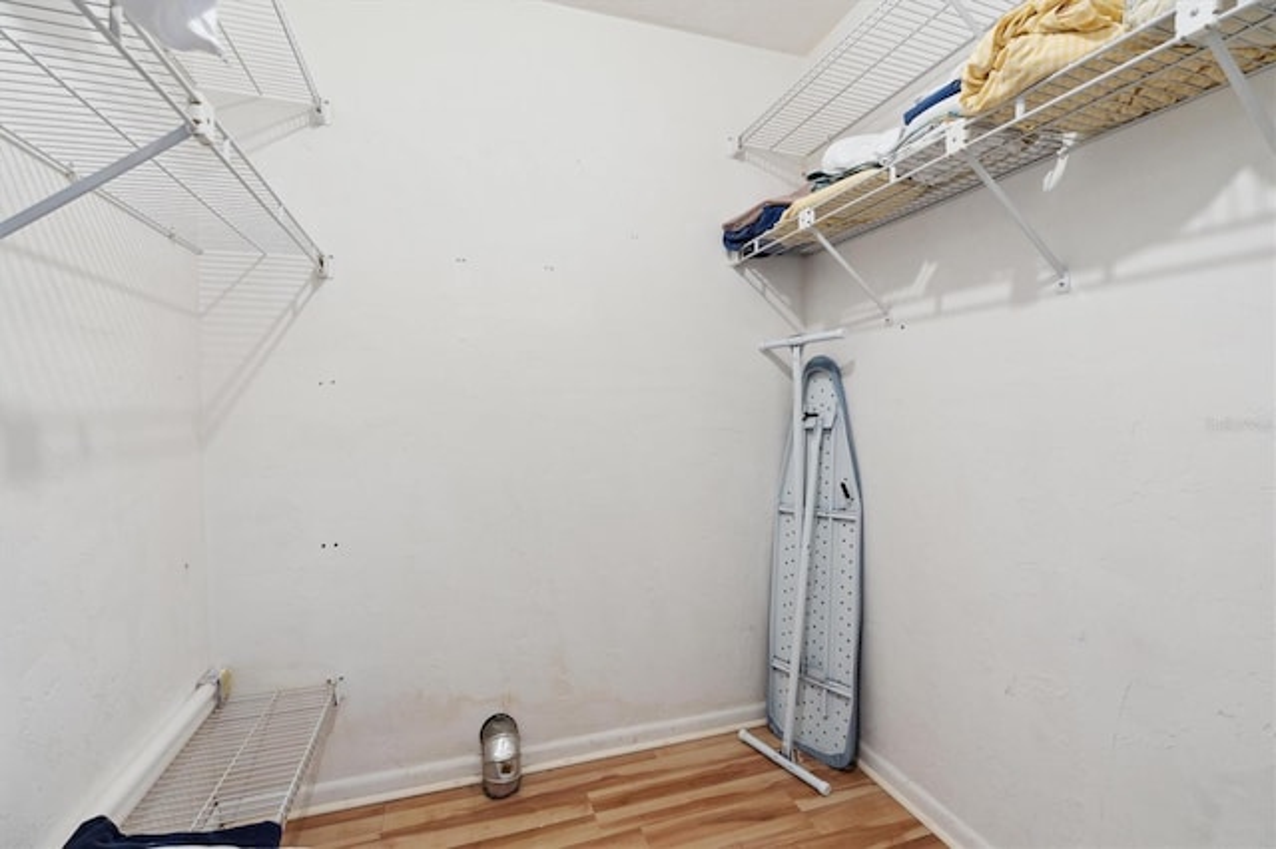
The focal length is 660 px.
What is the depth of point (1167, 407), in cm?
120.2
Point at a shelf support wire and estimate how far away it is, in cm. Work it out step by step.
Location: (1019, 220)
Edges: (961, 148), (1071, 285)
Size in pixels = √((1071 − 961)² + (285 − 148)²) = 176 px
Physical size ≈ 36.0 cm
Distance from the camera = focal length × physical size ÷ size in pixels = 660 × 36.0 ÷ 176 = 135.0 cm
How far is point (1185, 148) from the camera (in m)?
1.177
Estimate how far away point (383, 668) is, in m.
1.764
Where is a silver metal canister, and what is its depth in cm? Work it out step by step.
Location: (501, 756)
Edges: (499, 714), (501, 798)
Size in pixels = √((501 − 499)² + (798 − 714)²) = 84 px
Physical size ≈ 22.4 cm
Distance from the camera = focal length × physical size ÷ size in pixels = 660 × 22.4 ÷ 84 = 176.0 cm
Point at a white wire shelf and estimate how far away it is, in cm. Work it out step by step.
Location: (240, 764)
Edges: (126, 832), (337, 696)
Size in pixels = √((337 − 126)² + (832 − 696)²) = 251 px
Physical size ≈ 54.7 cm
Distance from the camera = focal length × physical size ÷ size in pixels = 660 × 54.7 ÷ 251 = 143.8 cm
